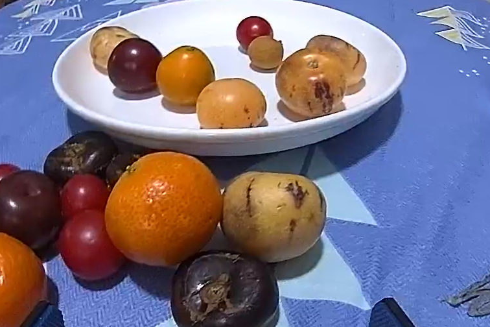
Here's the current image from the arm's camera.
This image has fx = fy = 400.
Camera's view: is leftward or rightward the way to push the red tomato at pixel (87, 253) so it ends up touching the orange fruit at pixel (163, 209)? Rightward
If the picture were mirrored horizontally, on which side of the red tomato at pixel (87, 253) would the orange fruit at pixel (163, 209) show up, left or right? Left
